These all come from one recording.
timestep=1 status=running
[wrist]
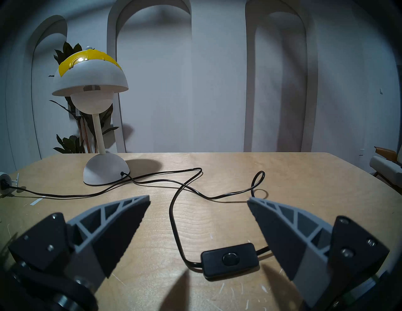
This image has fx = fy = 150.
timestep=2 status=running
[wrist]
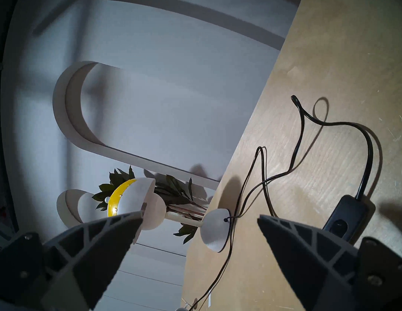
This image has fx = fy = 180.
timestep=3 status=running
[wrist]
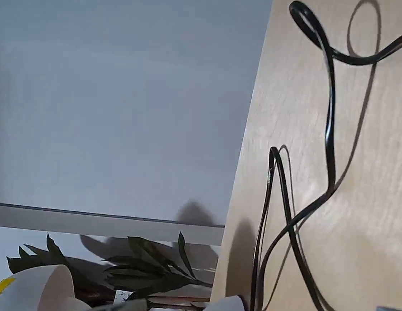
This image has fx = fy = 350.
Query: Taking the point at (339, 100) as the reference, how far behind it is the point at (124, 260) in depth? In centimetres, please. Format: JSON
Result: {"estimate_cm": 133.7}
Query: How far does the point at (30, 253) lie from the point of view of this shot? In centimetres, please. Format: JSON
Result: {"estimate_cm": 161.7}
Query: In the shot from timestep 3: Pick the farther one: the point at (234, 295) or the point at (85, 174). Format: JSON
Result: {"estimate": "point at (85, 174)"}
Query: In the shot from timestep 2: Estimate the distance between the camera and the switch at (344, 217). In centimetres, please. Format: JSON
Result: {"estimate_cm": 14.1}
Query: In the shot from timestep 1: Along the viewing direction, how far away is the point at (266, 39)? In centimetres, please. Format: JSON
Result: {"estimate_cm": 146.7}
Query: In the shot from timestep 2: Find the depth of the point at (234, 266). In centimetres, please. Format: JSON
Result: {"estimate_cm": 34.2}
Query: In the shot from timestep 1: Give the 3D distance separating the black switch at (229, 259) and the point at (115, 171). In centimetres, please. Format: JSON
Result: {"estimate_cm": 32.4}
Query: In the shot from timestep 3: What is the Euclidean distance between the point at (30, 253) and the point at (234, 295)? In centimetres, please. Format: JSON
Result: {"estimate_cm": 148.1}
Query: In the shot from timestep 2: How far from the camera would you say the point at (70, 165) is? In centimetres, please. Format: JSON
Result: {"estimate_cm": 170.2}
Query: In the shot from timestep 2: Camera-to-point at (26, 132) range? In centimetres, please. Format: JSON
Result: {"estimate_cm": 158.5}
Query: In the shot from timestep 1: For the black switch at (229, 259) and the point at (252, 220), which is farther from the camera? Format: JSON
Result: {"estimate": "point at (252, 220)"}
